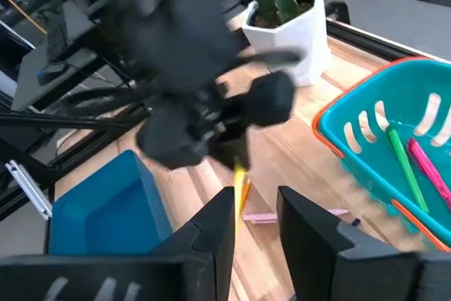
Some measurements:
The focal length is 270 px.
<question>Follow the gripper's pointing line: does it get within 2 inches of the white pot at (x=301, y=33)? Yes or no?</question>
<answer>no</answer>
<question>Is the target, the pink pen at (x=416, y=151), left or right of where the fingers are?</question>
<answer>right</answer>
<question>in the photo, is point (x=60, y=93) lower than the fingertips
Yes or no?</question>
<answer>no</answer>
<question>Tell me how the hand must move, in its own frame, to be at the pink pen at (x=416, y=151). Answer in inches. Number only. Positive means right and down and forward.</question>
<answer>+9.0, +2.7, +9.2</answer>
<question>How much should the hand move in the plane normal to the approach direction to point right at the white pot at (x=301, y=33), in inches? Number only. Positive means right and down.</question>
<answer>+3.9, -3.1</answer>
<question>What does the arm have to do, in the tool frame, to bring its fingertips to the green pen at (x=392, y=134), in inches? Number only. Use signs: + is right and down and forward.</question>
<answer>+8.3, +2.2, +10.4</answer>
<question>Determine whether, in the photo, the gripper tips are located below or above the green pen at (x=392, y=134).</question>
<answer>below</answer>
